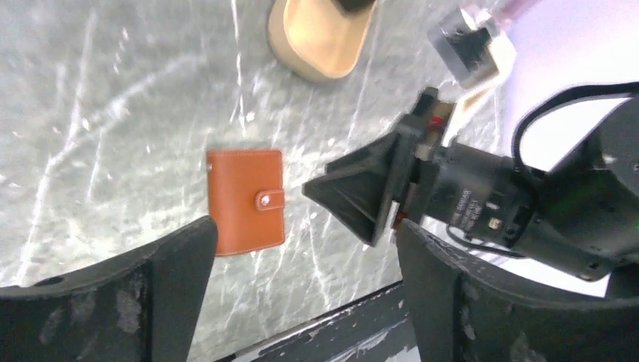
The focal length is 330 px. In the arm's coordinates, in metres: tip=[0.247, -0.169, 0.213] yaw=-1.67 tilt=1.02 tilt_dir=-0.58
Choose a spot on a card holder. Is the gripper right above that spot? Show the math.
Card holder: at (245, 170)
Where the gripper would land: (184, 193)
Offset right in the image ≈ 0.055 m
Offset up in the image ≈ 0.024 m
Image right, in the arm's axes = (cos(yaw), sin(yaw)) = (cos(-1.67), sin(-1.67)) = (-0.099, -0.995)
Image up, in the arm's axes = (-sin(yaw), cos(yaw)) = (0.995, -0.099)
Move = offset right × image right + offset up × image up = 0.055 × (-0.099, -0.995) + 0.024 × (0.995, -0.099) = (0.018, -0.057) m
Target = tip + move = (0.247, -0.169) + (0.018, -0.057) = (0.265, -0.226) m
Distance to move = √(0.018² + (-0.057)²) = 0.060 m
Lined up (within 0.02 m)? 0.060 ≥ 0.02, so no
